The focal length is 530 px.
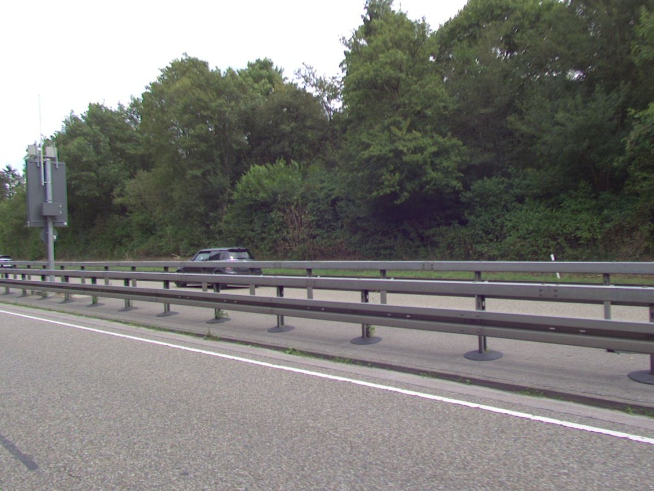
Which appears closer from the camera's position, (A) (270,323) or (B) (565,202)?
(A) (270,323)

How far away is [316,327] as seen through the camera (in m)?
9.56

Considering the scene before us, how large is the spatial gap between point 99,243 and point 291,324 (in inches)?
2133

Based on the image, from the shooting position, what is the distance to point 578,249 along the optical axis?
2271cm

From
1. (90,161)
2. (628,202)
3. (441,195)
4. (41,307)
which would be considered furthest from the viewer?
(90,161)

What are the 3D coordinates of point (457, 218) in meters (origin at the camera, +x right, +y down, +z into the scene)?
(7.15, -1.45, 28.74)

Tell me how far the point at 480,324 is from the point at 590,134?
705 inches

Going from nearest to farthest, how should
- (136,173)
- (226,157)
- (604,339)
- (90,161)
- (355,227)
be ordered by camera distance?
1. (604,339)
2. (355,227)
3. (226,157)
4. (90,161)
5. (136,173)

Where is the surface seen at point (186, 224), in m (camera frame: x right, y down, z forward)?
(-12.88, -1.92, 48.68)

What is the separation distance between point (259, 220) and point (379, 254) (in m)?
10.7

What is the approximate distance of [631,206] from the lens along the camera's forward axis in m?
20.7

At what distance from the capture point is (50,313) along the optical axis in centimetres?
1501

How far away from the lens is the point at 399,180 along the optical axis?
25340 mm

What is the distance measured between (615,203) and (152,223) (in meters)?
41.2

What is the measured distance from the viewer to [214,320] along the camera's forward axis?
37.0 ft

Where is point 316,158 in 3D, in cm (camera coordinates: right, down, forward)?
(-88, -706, 4401)

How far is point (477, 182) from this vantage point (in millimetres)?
26635

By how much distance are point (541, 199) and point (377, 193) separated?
322 inches

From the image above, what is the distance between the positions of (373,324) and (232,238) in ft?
113

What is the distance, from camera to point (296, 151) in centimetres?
5105

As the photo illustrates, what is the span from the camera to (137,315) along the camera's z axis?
12.9m

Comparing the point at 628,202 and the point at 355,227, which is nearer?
the point at 628,202

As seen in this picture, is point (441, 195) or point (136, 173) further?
point (136, 173)
